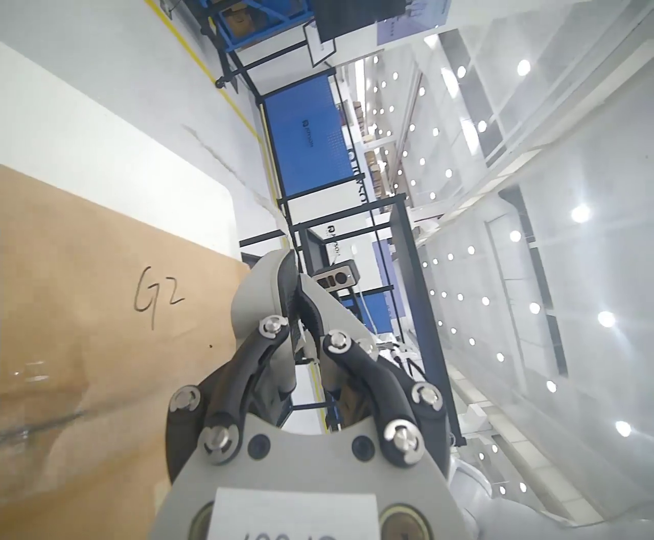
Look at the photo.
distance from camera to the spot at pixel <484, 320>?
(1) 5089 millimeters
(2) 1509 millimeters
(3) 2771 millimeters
1
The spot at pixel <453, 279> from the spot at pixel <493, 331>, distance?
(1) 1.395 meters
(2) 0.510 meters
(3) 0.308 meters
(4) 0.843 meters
1
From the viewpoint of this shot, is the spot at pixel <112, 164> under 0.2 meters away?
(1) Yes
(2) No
2
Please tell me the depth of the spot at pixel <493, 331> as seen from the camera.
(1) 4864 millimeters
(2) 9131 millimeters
1
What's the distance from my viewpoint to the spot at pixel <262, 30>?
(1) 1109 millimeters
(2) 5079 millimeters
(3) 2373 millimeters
3
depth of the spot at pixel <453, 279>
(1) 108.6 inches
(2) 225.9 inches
2
